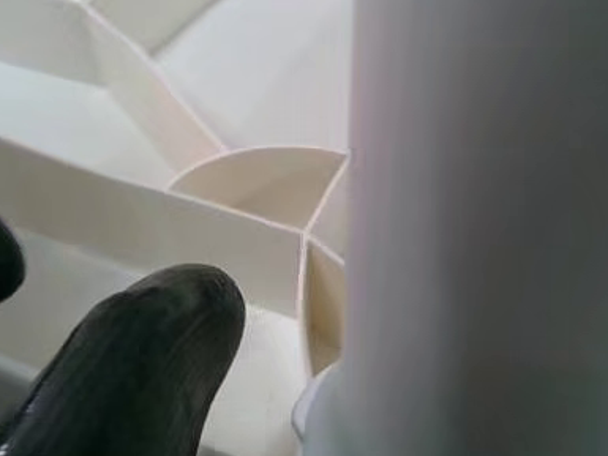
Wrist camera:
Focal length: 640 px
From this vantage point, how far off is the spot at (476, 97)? It's roughly 1.8 in from the lens.
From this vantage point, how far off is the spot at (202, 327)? It's roughly 3.1 in from the lens.
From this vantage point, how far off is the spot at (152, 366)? It's roughly 2.7 in from the lens.
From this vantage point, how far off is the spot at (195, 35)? It's roughly 10.5 in from the lens.
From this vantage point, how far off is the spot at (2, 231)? It's roughly 4.6 in from the lens.
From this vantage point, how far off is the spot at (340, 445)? It's roughly 2.7 in from the lens.
